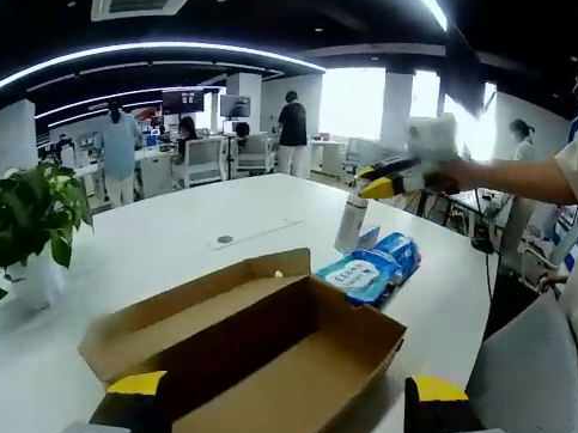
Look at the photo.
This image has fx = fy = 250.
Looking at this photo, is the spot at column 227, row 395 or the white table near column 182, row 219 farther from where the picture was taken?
white table near column 182, row 219

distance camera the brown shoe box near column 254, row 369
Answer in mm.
277

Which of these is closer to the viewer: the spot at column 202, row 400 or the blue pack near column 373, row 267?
spot at column 202, row 400

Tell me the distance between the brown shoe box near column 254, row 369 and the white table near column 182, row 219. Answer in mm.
588

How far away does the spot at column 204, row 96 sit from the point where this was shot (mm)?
3017

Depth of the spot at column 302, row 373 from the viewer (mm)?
273

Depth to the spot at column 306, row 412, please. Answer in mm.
221

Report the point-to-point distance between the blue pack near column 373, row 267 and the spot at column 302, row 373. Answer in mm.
249

